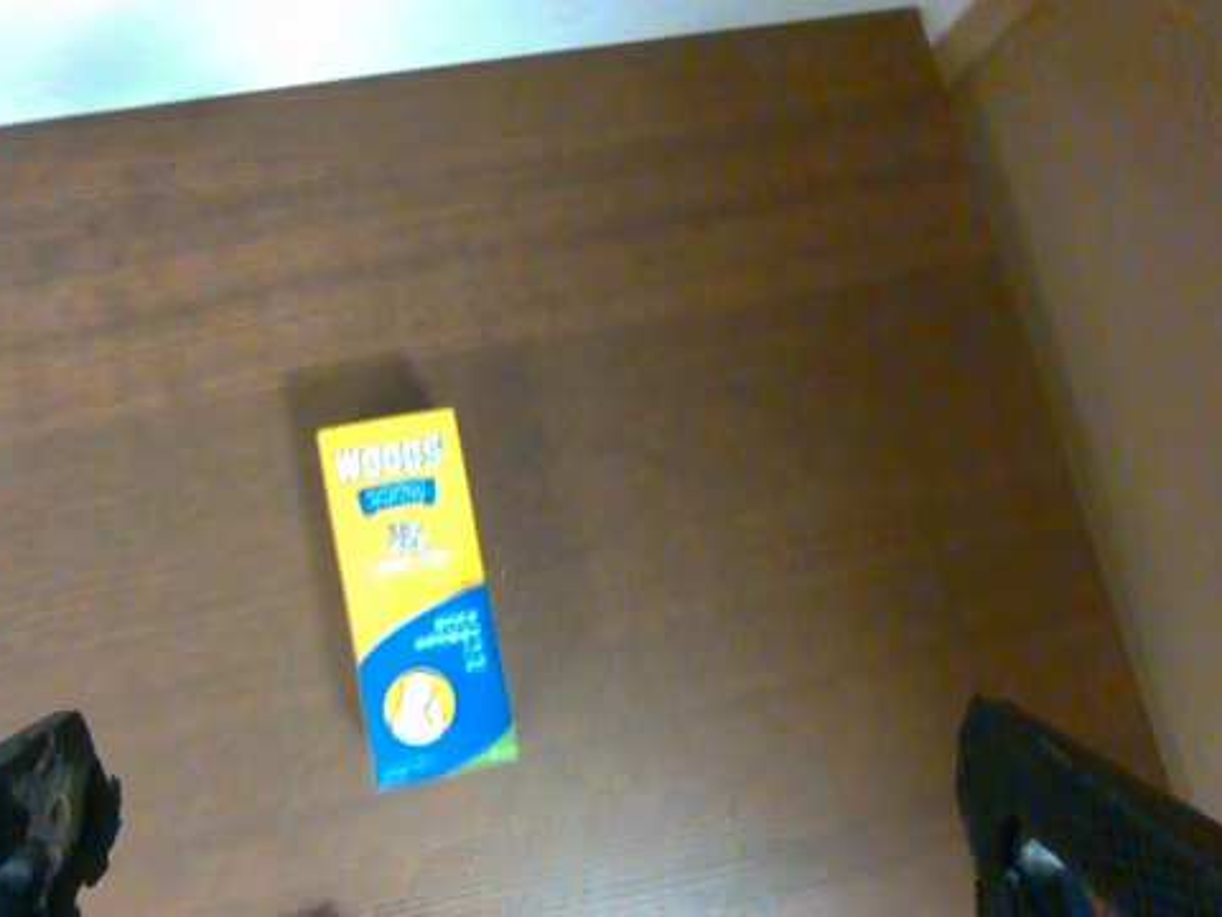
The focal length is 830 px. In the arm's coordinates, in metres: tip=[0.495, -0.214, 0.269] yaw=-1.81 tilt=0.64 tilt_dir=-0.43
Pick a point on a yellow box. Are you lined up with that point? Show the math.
Yellow box: at (390, 459)
Spot straight below the gripper: (409, 664)
Error right in the picture ≈ -0.010 m
Error up in the picture ≈ 0.081 m
Picture right, in the arm's axes = (cos(yaw), sin(yaw)) = (cos(-1.81), sin(-1.81)) = (-0.237, -0.972)
Picture up, in the arm's axes = (-sin(yaw), cos(yaw)) = (0.972, -0.237)
Move = error right × picture right + error up × picture up = -0.010 × (-0.237, -0.972) + 0.081 × (0.972, -0.237) = (0.081, -0.009) m
Target = tip + move = (0.495, -0.214) + (0.081, -0.009) = (0.576, -0.223) m
Distance to move = √(0.081² + (-0.009)²) = 0.081 m
Lined up (within 0.02 m)? 0.081 ≥ 0.02, so no
